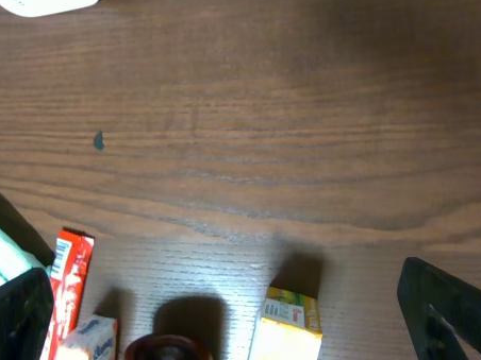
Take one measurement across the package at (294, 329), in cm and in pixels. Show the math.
Real size ≈ 4.0 cm
Edges: (255, 322), (321, 334)
Size in the image = √((321 - 255)² + (334 - 322)²) = 67 px
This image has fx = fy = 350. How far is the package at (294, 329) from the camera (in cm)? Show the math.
Depth = focal length × real size / size in the image = 350 × 4.0 / 67 = 20.9 cm
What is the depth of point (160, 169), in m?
0.284
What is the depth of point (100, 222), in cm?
29.6
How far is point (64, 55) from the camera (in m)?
0.304
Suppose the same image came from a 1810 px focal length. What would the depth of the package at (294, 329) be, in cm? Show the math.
Depth = focal length × real size / size in the image = 1810 × 4.0 / 67 = 108.1 cm
